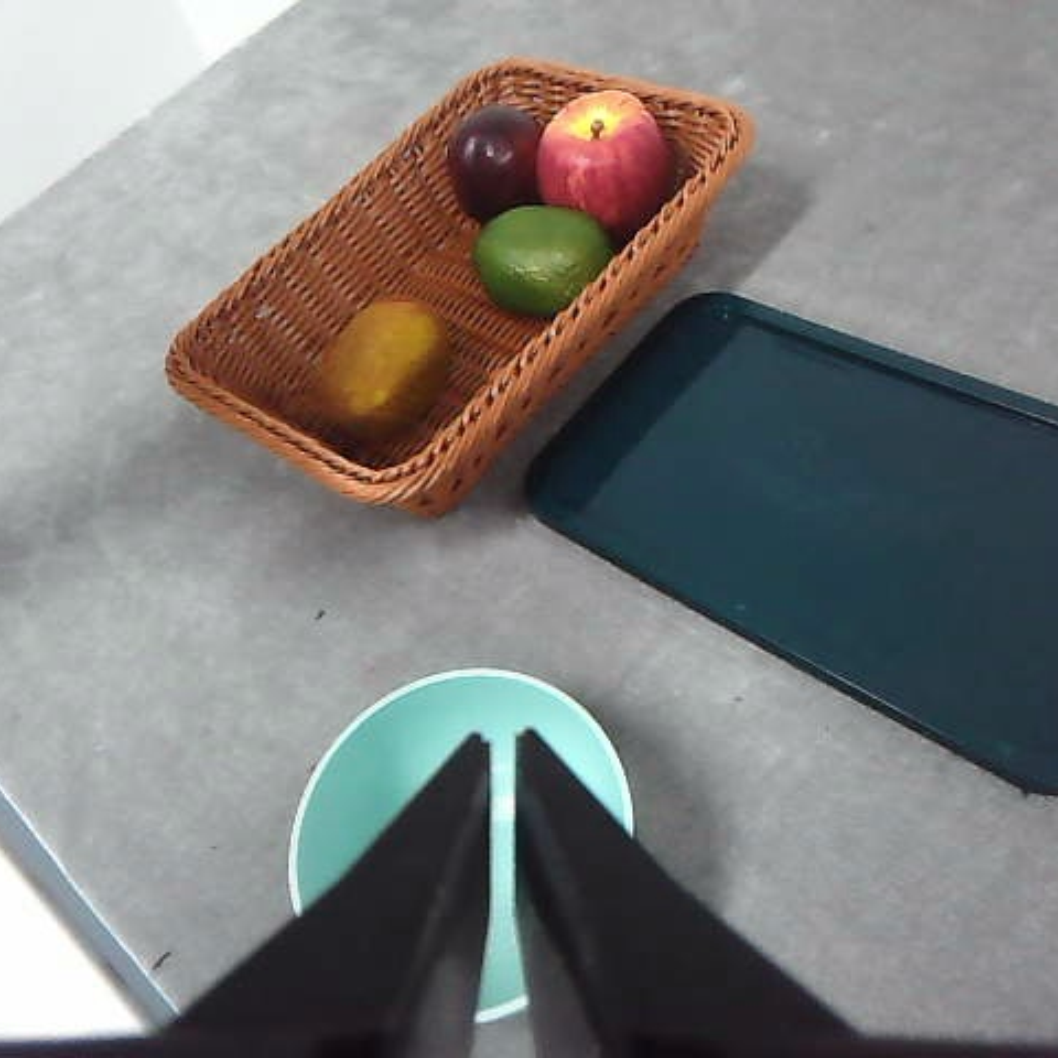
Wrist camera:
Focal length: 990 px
- Answer true or false: the red apple is to the right of the yellowish fruit.
- true
- If the robot must leave behind whichever item appears nearer the bottom of the photo, which of the yellowish fruit or the red apple does it take?
- the red apple
- In this frame rotated by 180 degrees, is the yellowish fruit to the right or left of the red apple?
- right
